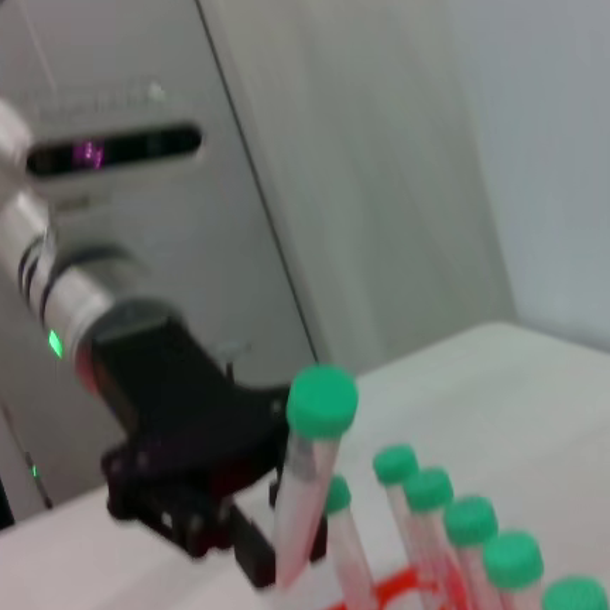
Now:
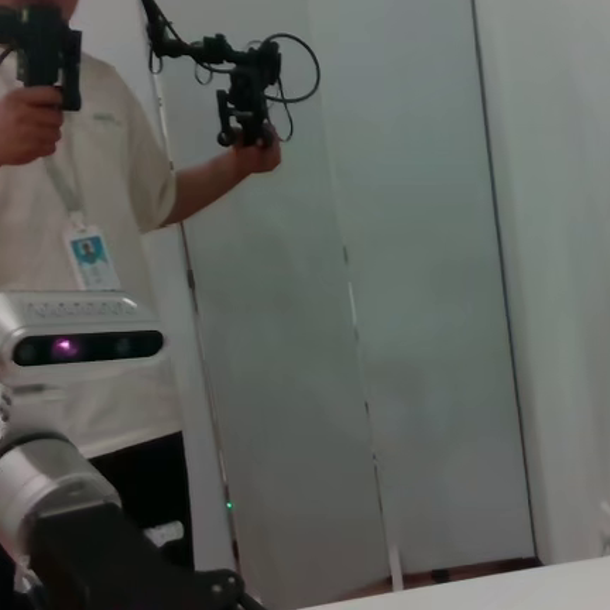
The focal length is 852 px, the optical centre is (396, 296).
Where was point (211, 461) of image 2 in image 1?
[5, 429]
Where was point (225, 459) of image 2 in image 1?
[20, 424]
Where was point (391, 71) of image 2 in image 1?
[100, 0]
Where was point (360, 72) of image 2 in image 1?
[68, 6]
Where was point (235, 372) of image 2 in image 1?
[8, 335]
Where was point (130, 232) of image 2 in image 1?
out of view
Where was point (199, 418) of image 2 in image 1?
out of view
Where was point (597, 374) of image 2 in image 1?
[359, 253]
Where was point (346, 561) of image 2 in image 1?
hidden
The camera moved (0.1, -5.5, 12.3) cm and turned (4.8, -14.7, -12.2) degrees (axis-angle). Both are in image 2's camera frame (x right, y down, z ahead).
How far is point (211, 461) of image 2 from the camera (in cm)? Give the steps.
Match in image 1: (5, 429)
Lens distortion: small
With the camera's turn undone = (5, 429) rotated by (-4.8, 14.7, 12.2) degrees = (217, 431)
Parallax in y = 431 − 461 = -30 px
Pixels from centre = 431 − 296 = 135 px
Depth = (focal length × move down − pixels from centre × move ahead) ÷ parallax = (852 × (-5.5) − 135 × 12.3) ÷ (-30) = (-4686 − 1660.5) ÷ (-30) = -6346.5 ÷ (-30) = 211.6 cm
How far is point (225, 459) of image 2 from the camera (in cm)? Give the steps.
Match in image 1: (20, 424)
Lens distortion: small
With the camera's turn undone = (20, 424) rotated by (-4.8, 14.7, 12.2) degrees = (231, 430)
Parallax in y = 430 − 459 = -29 px
Pixels from centre = 430 − 296 = 134 px
Depth = (focal length × move down − pixels from centre × move ahead) ÷ parallax = (852 × (-5.5) − 134 × 12.3) ÷ (-29) = (-4686 − 1648.2) ÷ (-29) = -6334.2 ÷ (-29) = 218.4 cm
